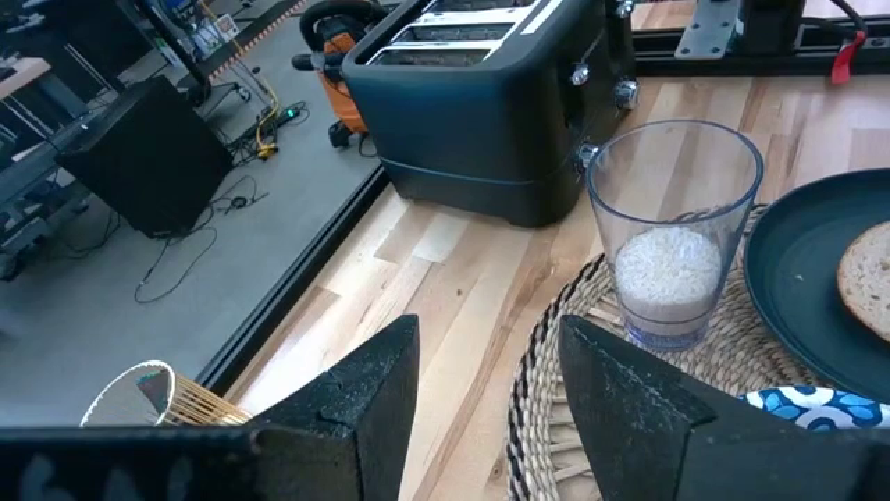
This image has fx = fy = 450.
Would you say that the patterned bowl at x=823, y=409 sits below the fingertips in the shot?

yes

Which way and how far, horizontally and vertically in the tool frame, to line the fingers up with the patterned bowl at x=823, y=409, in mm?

186 mm to the right, 101 mm down

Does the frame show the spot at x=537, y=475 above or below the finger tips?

below

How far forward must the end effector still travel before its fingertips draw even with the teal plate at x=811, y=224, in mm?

224 mm

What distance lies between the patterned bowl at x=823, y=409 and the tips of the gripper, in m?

0.232 m

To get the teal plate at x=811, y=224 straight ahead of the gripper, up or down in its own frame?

down

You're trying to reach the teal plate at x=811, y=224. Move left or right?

right

